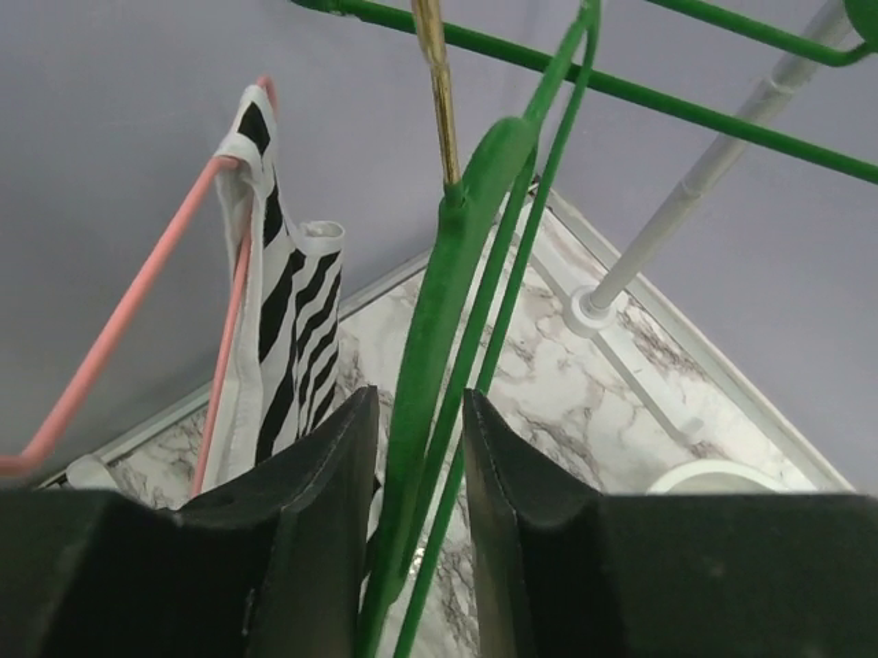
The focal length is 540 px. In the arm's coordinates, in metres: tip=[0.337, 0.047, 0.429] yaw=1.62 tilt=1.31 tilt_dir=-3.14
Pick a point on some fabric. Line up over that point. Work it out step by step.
Fabric: pixel (279, 387)
Where the gripper would land: (365, 531)
Error right in the image ≈ -0.060 m
Error up in the image ≈ 0.053 m
Image right, in the arm's axes = (cos(yaw), sin(yaw)) = (cos(1.62), sin(1.62)) = (-0.049, 0.999)
Image up, in the arm's axes = (-sin(yaw), cos(yaw)) = (-0.999, -0.049)
Move = error right · image right + error up · image up = -0.060 · (-0.049, 0.999) + 0.053 · (-0.999, -0.049) = (-0.050, -0.063) m
Target = tip + move = (0.337, 0.047) + (-0.050, -0.063) = (0.287, -0.016) m
Length of the move = √((-0.050)² + (-0.063)²) = 0.080 m
Lined up before moving (within 0.02 m)? 0.080 ≥ 0.02, so no
